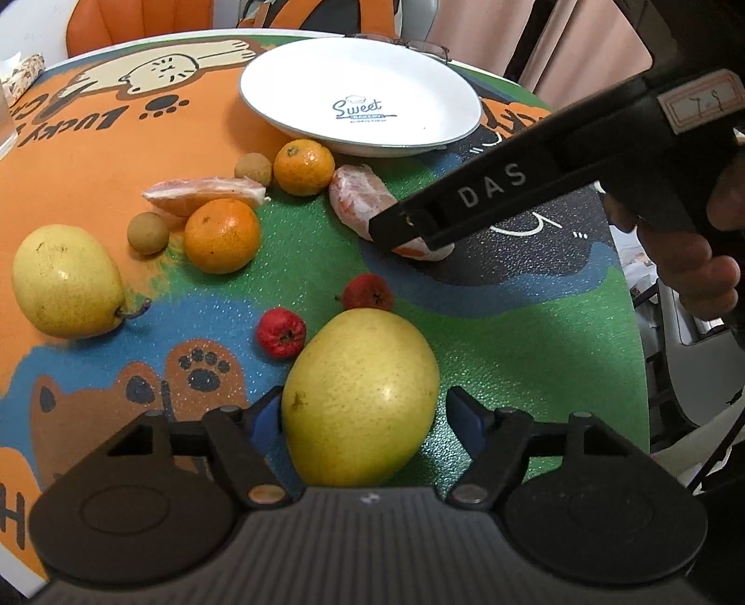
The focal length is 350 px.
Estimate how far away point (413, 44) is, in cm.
36.0
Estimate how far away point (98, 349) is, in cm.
15.5
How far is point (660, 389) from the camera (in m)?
1.026
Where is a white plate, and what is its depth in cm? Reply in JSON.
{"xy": [366, 97], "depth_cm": 28.2}
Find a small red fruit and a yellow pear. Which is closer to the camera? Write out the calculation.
Small red fruit: at (280, 330), depth ≈ 15.7 cm
Yellow pear: at (363, 385), depth ≈ 11.5 cm
Compare the depths: 11.5 < 15.7
Closer to the camera: yellow pear
